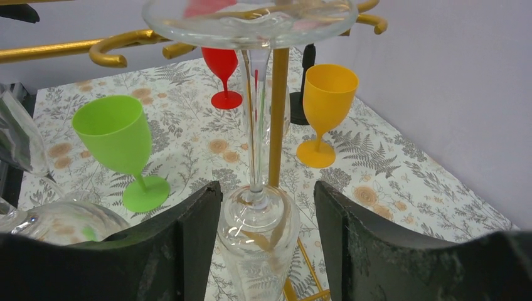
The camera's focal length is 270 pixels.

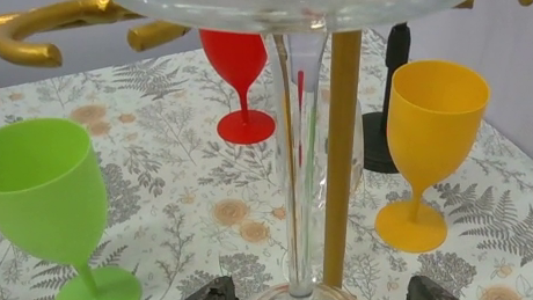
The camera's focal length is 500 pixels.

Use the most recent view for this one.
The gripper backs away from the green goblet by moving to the right.
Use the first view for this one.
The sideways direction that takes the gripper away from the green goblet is right.
